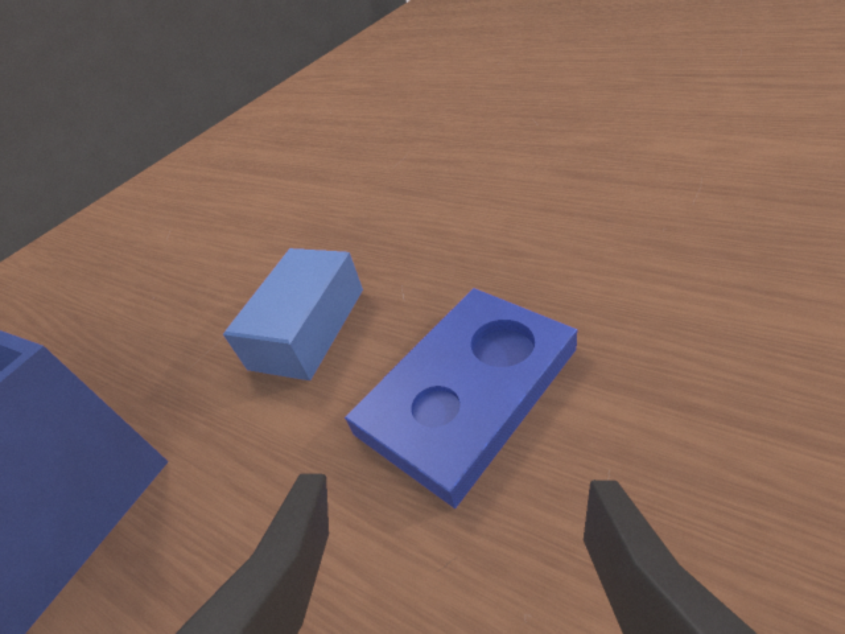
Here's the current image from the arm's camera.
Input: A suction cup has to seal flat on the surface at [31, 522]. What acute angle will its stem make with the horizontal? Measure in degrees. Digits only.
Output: 0
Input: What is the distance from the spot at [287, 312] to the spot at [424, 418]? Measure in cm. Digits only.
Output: 8
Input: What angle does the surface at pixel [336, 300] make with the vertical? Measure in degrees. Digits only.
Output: 0
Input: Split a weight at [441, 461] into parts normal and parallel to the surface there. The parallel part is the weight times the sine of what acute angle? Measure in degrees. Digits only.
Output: 0
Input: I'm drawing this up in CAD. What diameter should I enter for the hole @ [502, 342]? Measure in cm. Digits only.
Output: 3
